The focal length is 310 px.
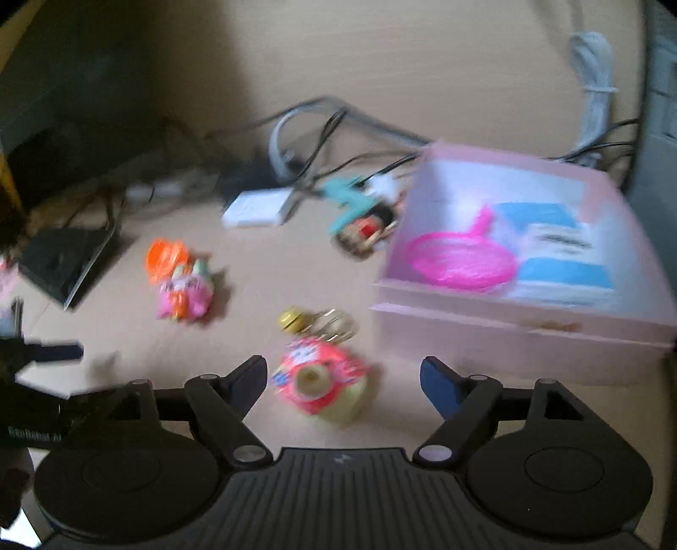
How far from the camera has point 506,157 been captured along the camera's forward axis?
0.251 m

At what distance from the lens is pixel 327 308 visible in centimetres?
24.2

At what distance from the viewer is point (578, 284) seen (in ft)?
0.571

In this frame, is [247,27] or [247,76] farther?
[247,76]

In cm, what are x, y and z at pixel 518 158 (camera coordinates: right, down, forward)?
(16.4, -12.5, 24.7)

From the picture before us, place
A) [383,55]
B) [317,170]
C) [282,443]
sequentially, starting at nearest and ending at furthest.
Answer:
1. [282,443]
2. [383,55]
3. [317,170]

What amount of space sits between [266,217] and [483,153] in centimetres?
23.5

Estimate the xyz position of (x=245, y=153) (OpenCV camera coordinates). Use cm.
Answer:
(-15.4, -21.3, 44.3)

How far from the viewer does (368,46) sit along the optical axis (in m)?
0.283

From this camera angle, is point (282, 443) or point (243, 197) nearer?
point (282, 443)

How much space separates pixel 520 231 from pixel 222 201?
1.191ft

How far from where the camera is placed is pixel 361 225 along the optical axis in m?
0.273

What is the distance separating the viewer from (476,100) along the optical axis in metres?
0.289

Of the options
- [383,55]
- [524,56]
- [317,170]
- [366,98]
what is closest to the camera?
[524,56]

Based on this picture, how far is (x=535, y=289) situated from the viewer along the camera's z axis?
17.9cm

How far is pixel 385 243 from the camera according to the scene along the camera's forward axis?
27.9 cm

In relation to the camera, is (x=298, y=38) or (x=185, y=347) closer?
(x=185, y=347)

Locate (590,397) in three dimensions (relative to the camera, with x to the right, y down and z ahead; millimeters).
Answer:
(161, 70, 152)

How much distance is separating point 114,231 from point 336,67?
14.35 inches

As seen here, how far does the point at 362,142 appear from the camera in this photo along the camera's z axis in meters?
0.383

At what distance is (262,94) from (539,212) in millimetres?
371

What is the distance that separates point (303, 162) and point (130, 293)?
0.280m

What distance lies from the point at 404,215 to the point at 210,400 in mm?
168
